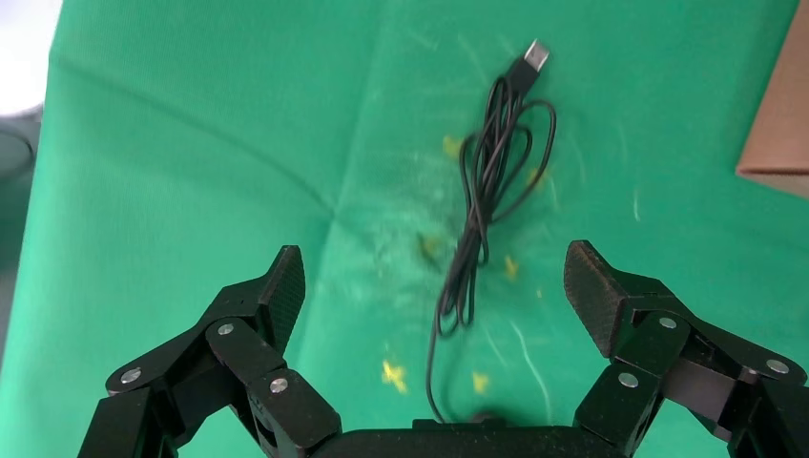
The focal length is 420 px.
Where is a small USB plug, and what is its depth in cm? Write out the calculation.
Location: (524, 72)
Edges: (513, 89), (541, 45)
Apparent size = sqrt((541 - 513)**2 + (89 - 45)**2) = 52 px
Actual size ~ 3.1 cm
Depth = focal length * actual size / apparent size = 420 * 3.1 / 52 = 25.0 cm
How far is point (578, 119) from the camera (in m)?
0.254
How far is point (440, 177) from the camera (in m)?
0.248
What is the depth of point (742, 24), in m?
0.257
